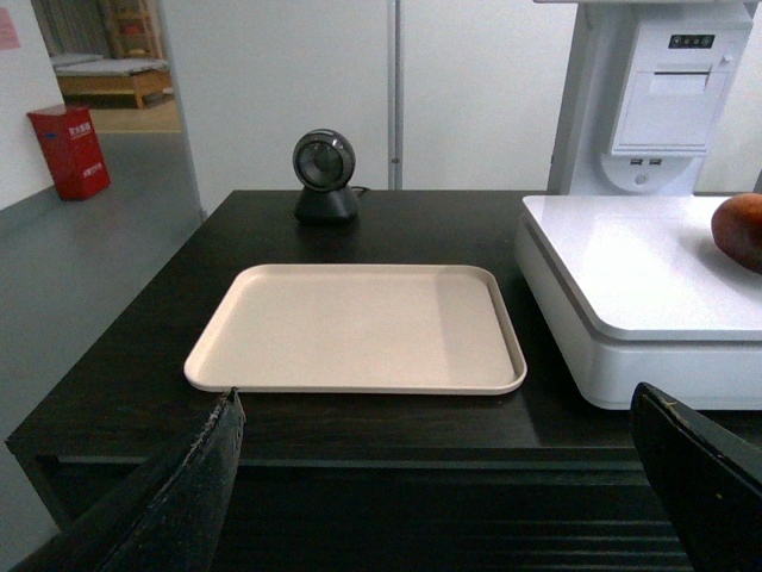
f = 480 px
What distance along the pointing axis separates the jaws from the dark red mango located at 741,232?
0.297 m
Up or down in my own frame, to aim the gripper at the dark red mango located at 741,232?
Down
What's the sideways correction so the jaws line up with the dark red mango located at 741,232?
Right by 0.286 m
